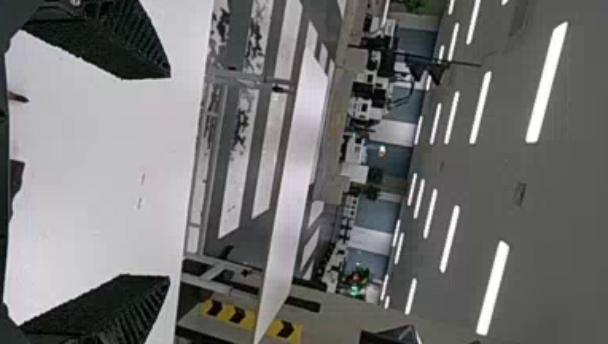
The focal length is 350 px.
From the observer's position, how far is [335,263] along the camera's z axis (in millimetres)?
10837

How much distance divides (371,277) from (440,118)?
615.1 cm

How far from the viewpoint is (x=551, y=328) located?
9.093 ft

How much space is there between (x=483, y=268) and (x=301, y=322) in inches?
114.07

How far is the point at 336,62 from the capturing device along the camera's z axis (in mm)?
6256

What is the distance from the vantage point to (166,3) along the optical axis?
0.471m

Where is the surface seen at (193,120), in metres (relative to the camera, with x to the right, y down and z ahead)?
(-0.192, -0.090, 0.595)

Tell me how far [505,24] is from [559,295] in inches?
183.49

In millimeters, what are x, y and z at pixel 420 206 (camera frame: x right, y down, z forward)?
(3175, 935, 9426)

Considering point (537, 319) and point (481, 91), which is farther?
point (481, 91)

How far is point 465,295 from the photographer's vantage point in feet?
15.796

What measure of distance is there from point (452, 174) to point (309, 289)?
5.020 m

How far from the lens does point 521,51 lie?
473.9cm

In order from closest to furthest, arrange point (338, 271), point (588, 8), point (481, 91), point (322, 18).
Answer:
point (588, 8) → point (322, 18) → point (481, 91) → point (338, 271)

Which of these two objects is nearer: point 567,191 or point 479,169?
point 567,191

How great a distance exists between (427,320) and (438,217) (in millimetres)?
4741

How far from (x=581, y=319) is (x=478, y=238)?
7.976 ft

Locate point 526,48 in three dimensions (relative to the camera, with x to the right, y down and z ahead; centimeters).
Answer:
(292.8, -163.0, 459.3)

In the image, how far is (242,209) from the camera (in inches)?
120.52

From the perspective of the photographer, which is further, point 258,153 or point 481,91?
point 481,91

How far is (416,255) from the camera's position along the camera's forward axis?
856.7 cm

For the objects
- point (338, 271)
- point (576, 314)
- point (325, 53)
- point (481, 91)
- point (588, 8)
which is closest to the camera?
point (576, 314)

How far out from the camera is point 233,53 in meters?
2.315
